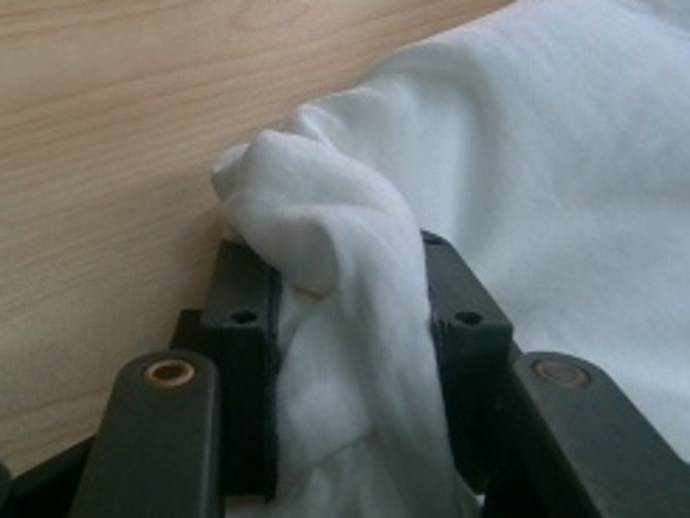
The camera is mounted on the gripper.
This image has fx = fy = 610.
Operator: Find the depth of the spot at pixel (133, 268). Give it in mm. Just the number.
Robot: 105
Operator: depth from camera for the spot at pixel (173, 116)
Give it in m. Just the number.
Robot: 0.121
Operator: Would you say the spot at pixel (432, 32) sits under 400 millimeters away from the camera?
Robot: Yes.
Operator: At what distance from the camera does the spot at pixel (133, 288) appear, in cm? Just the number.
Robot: 10.3
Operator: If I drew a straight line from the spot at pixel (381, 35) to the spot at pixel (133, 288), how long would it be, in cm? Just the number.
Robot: 9.1
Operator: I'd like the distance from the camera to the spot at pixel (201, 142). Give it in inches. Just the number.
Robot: 4.7
